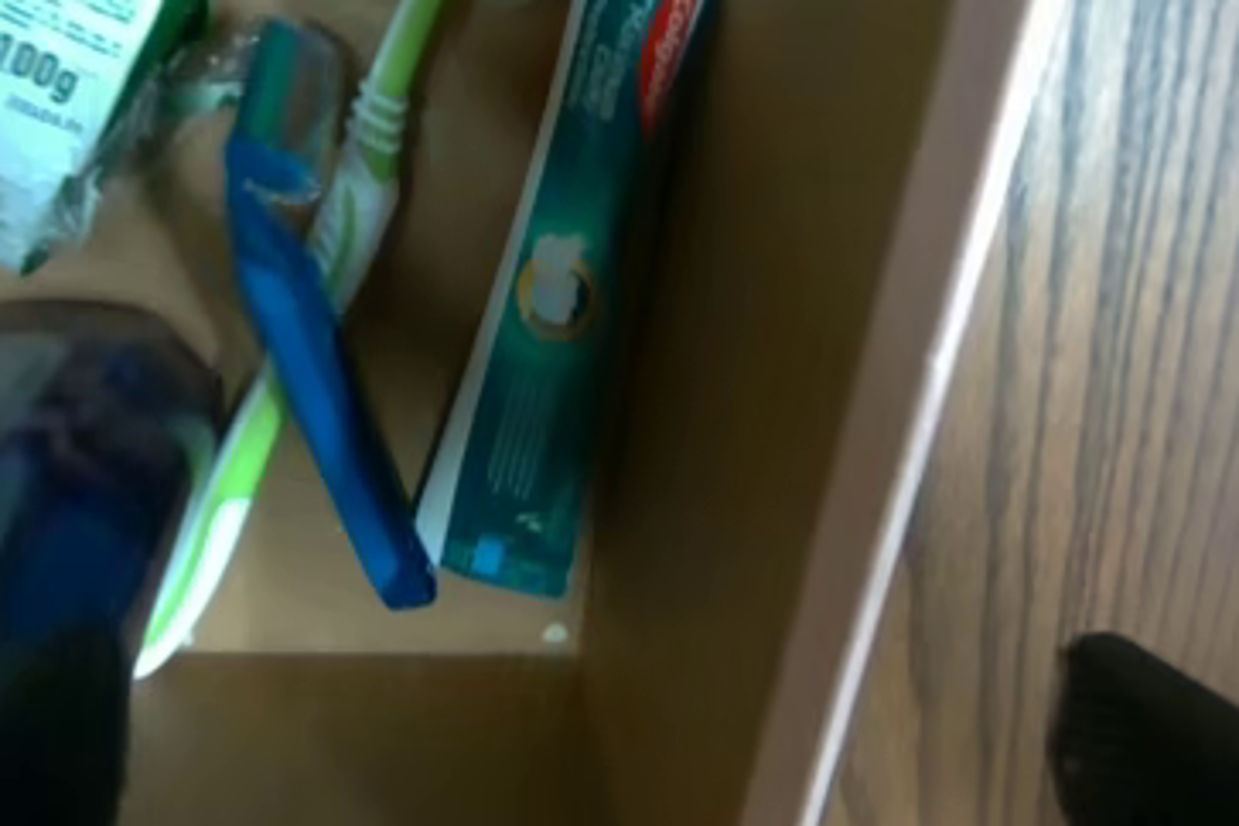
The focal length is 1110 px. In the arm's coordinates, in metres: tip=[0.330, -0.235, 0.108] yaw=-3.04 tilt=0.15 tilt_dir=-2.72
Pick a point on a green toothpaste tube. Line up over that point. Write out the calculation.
Green toothpaste tube: pixel (530, 411)
Spot straight below the gripper: (511, 247)
Gap right in the picture ≈ 0.002 m
Gap up in the picture ≈ -0.029 m
Picture right, in the arm's axes = (cos(yaw), sin(yaw)) = (cos(-3.04), sin(-3.04)) = (-0.995, -0.101)
Picture up, in the arm's axes = (-sin(yaw), cos(yaw)) = (0.101, -0.995)
Move = gap right · picture right + gap up · picture up = 0.002 · (-0.995, -0.101) + (-0.029) · (0.101, -0.995) = (-0.005, 0.029) m
New position = tip + move = (0.330, -0.235) + (-0.005, 0.029) = (0.325, -0.206) m
Distance to move = √((-0.005)² + 0.029²) = 0.029 m
Lined up to begin with (within 0.02 m)? 0.029 ≥ 0.02, so no
